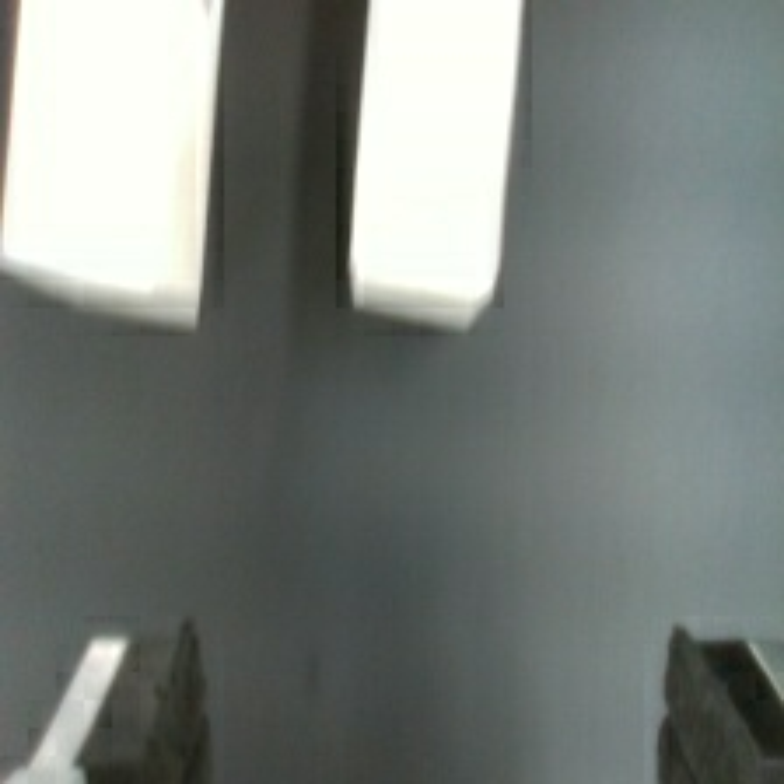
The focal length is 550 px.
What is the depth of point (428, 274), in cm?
11.1
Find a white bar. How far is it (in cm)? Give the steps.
Location: (435, 117)
Edges: (357, 153), (507, 166)
Span in the image = sqrt((507 - 357)^2 + (166 - 153)^2) = 151 px
Real span ≈ 3.0 cm
Distance from the camera = focal length * real span / span in the image = 550 * 3.0 / 151 = 10.9 cm
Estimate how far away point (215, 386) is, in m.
0.14
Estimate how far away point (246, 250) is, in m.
0.14
